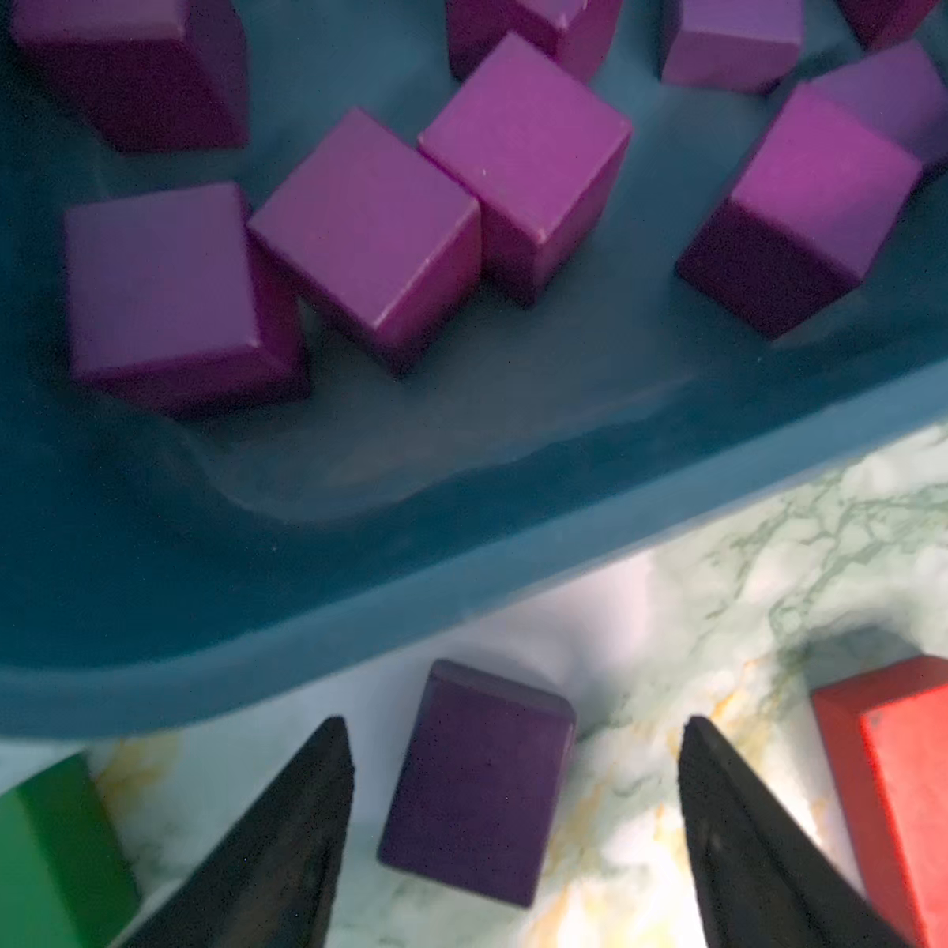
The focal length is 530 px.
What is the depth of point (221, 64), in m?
0.111
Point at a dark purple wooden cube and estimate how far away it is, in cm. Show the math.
Location: (483, 772)
Edges: (405, 761), (555, 804)
Size in the image = sqrt((555 - 405)^2 + (804 - 761)^2) = 156 px
True size ≈ 2.8 cm
Distance from the camera = focal length * true size / size in the image = 530 * 2.8 / 156 = 9.5 cm
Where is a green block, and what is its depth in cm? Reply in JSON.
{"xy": [19, 877], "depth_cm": 8.8}
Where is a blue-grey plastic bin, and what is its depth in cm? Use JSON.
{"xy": [3, 554], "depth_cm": 6.2}
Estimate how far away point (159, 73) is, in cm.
10.4
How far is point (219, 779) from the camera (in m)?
0.107
